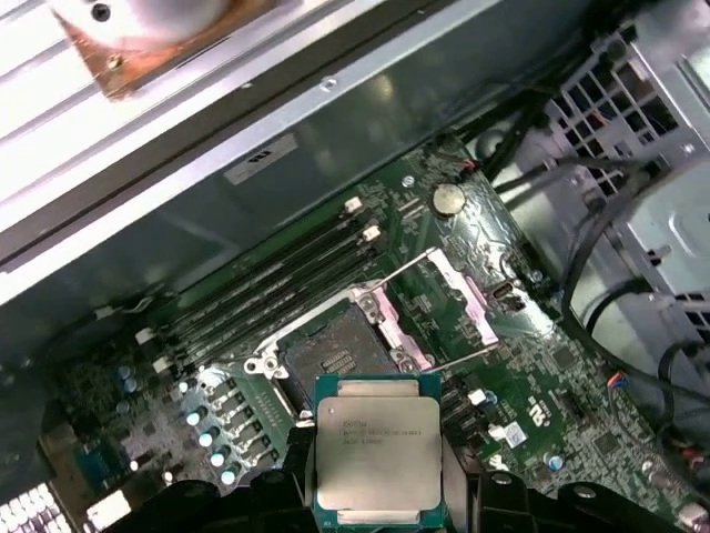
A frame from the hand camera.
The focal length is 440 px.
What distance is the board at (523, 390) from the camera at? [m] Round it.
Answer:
0.27 m.
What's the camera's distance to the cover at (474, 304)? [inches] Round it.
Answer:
11 in.
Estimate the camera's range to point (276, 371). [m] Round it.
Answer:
0.27 m.
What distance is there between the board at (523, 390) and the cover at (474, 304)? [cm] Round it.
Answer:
6 cm.
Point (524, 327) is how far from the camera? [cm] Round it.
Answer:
28 cm.
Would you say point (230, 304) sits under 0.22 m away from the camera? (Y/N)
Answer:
N.
